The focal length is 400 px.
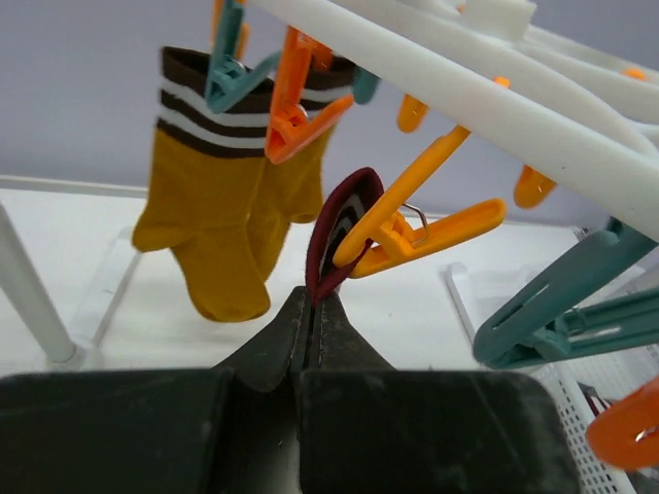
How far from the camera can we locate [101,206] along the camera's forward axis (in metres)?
0.563

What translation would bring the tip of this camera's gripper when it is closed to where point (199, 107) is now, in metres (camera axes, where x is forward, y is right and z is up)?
(0.086, -0.072, 0.102)

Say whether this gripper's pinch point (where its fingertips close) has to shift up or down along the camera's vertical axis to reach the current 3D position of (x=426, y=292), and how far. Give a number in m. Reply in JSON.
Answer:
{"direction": "down", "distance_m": 0.045}

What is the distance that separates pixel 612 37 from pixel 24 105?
728 mm

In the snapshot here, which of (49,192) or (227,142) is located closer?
(227,142)

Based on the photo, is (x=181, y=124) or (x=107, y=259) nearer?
(x=181, y=124)

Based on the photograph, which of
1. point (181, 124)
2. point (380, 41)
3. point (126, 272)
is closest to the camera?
point (380, 41)

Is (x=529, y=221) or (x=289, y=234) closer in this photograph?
(x=289, y=234)

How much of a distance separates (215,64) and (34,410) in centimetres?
20.2

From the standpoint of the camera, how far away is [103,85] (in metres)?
0.478

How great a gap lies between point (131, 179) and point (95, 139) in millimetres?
77

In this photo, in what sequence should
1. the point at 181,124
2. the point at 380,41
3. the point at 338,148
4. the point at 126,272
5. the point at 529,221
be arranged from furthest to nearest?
the point at 529,221
the point at 338,148
the point at 126,272
the point at 181,124
the point at 380,41

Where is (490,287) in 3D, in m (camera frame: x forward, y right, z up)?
(0.655, 0.258, -0.057)

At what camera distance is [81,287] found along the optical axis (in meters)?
0.482

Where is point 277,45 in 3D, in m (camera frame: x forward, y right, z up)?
(0.473, -0.065, 0.245)

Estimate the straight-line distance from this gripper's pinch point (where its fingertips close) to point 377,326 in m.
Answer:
0.422

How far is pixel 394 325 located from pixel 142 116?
1.435 ft

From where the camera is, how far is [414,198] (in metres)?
0.699

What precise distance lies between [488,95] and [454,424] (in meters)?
0.084

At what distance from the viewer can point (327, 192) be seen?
666 mm

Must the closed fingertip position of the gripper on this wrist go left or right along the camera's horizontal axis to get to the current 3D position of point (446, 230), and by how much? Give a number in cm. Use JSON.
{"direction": "right", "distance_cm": 4.0}

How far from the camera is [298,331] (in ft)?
0.330

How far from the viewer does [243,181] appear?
292 millimetres

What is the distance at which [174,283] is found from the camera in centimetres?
51.9

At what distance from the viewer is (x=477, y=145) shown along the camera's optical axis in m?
0.623

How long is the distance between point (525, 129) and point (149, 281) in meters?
0.509

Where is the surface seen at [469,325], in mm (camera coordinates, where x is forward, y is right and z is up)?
(582, 198, -106)
